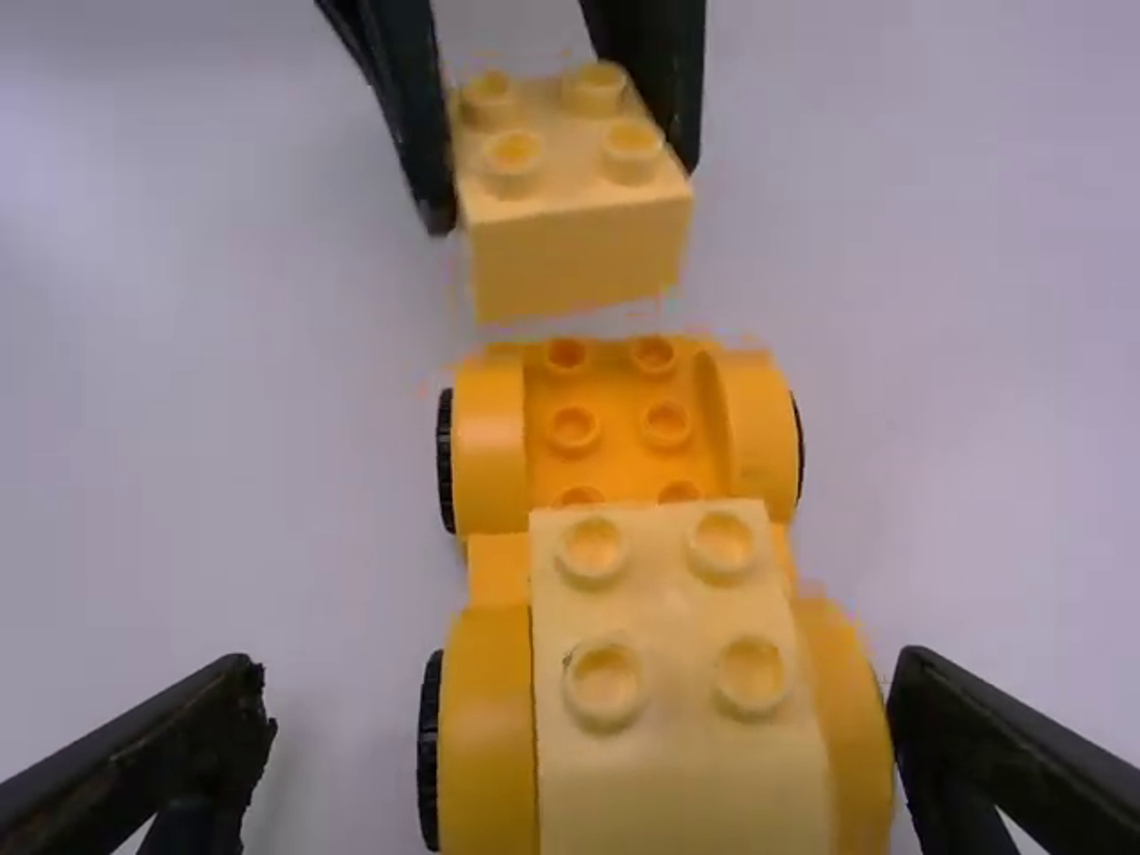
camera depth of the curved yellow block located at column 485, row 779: 7.6 centimeters
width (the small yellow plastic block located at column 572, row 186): 3.2 centimeters
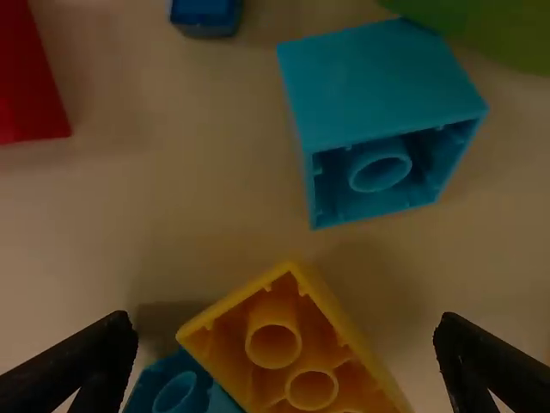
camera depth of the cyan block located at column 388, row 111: 5.8 centimeters
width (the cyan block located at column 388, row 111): 3.2 centimeters
